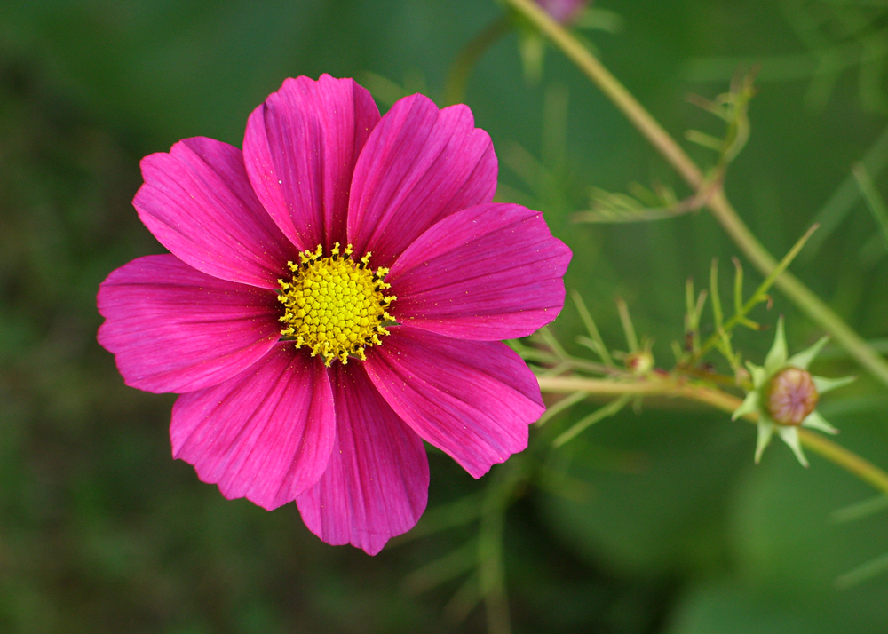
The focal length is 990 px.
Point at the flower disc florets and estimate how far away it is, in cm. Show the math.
Pixel: (335, 304)
Edge pixels: (299, 253), (370, 344)
Size in pixels = sqrt((370 - 299)**2 + (344 - 253)**2) = 115 px
Real size ~ 1.8 cm
Distance from the camera = focal length * real size / size in pixels = 990 * 1.8 / 115 = 15.5 cm
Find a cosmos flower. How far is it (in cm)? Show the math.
Pixel: (336, 306)
Edge pixels: (289, 79), (382, 544)
Size in pixels = sqrt((382 - 289)**2 + (544 - 79)**2) = 474 px
Real size ~ 6.8 cm
Distance from the camera = focal length * real size / size in pixels = 990 * 6.8 / 474 = 14.2 cm
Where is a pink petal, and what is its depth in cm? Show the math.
Pixel: (367, 470)
Edge pixels: (361, 367), (365, 550)
Size in pixels = sqrt((365 - 361)**2 + (550 - 367)**2) = 183 px
Real size ~ 2.7 cm
Distance from the camera = focal length * real size / size in pixels = 990 * 2.7 / 183 = 14.6 cm
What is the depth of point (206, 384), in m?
0.134
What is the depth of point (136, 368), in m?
0.132
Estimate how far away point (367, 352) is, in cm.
15.4
